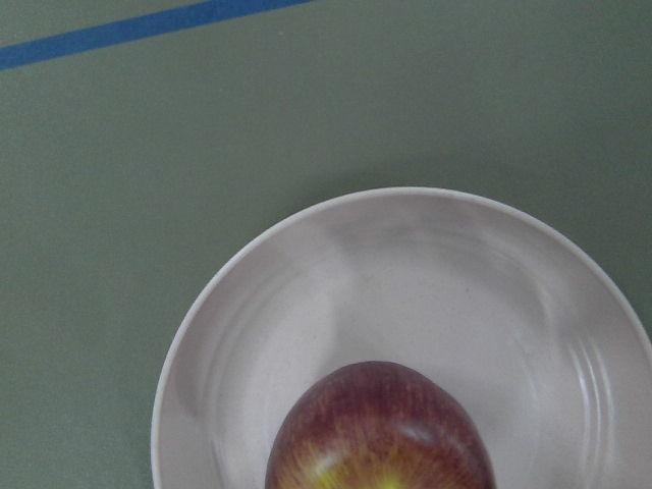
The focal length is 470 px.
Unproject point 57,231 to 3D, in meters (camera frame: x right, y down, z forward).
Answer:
(-0.120, -0.007, 0.212)

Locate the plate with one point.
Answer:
[408, 276]

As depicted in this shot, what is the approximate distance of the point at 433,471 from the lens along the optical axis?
13.4cm

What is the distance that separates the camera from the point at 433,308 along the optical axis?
0.670 feet

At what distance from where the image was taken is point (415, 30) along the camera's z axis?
207mm

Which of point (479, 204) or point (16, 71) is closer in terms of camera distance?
point (479, 204)

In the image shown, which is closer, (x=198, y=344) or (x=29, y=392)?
(x=198, y=344)

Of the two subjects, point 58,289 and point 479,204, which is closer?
point 479,204

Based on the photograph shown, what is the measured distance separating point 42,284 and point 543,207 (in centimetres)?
22.6

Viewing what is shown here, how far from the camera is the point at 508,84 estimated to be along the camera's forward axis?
0.677 ft

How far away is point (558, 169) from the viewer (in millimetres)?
207

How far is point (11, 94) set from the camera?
0.694ft

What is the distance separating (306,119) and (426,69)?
2.24 inches

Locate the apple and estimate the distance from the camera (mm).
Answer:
[377,433], 138 mm

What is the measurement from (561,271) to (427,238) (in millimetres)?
55

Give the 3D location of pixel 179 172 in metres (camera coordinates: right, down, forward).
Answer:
(-0.065, -0.033, 0.210)

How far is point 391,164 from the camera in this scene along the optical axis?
0.684ft

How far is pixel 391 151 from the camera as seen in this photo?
0.683 feet

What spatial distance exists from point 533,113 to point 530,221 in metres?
0.055
